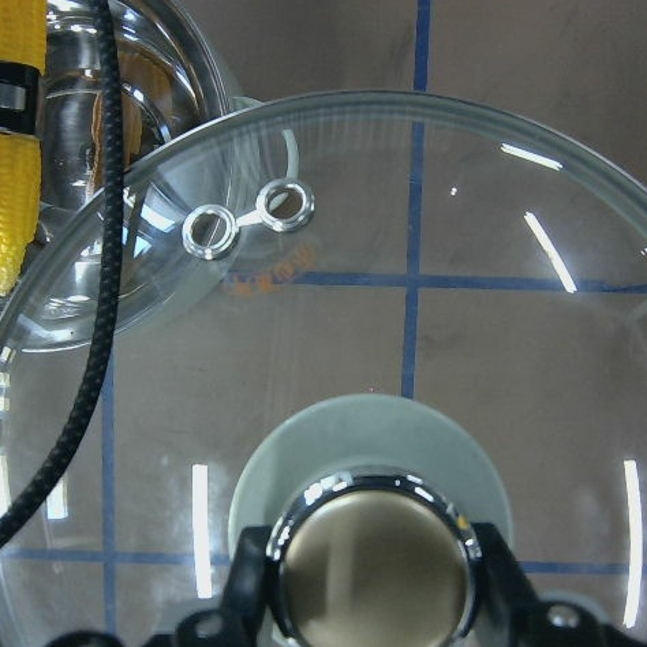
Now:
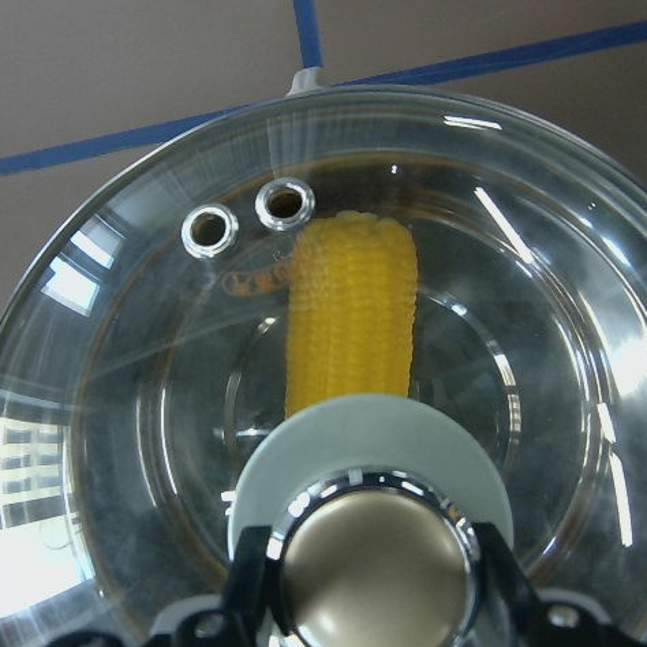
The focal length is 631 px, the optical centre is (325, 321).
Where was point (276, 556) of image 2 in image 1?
moved
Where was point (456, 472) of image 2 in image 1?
moved
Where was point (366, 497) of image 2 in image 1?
moved
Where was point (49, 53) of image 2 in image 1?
out of view
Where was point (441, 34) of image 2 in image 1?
out of view
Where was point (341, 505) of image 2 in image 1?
moved
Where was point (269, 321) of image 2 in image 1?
hidden
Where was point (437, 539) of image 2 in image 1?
moved
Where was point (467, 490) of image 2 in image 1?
moved
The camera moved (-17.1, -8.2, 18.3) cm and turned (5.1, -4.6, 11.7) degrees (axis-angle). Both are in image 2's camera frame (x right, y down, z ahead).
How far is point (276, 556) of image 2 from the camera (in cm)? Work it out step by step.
In image 1: it moved, so can't triangulate
Depth by eye ≈ 13.6 cm
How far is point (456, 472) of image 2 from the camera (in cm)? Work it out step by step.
In image 1: it moved, so can't triangulate
Depth by eye ≈ 15.8 cm
